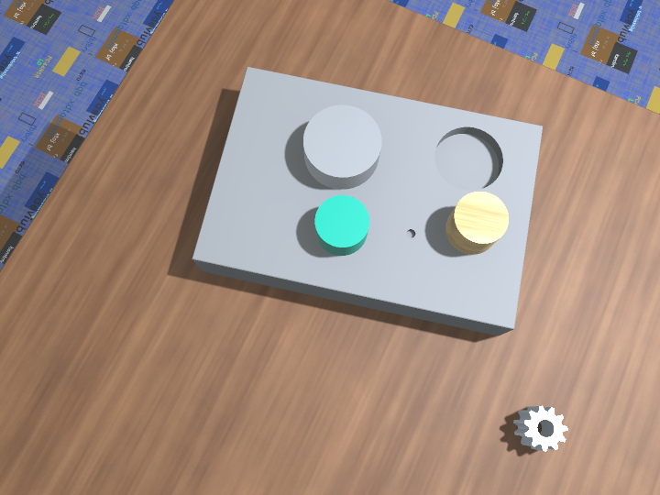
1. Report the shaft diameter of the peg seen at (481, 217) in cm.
3.4
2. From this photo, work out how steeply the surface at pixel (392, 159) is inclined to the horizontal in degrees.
0
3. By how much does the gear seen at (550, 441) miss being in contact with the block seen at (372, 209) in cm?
5.0
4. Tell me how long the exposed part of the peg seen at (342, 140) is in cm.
2.2
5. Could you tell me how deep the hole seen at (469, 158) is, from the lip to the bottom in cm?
1.1
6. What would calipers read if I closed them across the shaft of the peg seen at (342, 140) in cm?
5.1
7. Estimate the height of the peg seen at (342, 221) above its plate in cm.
2.1
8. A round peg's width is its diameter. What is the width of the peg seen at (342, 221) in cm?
3.5
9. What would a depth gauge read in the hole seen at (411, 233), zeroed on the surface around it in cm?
0.4
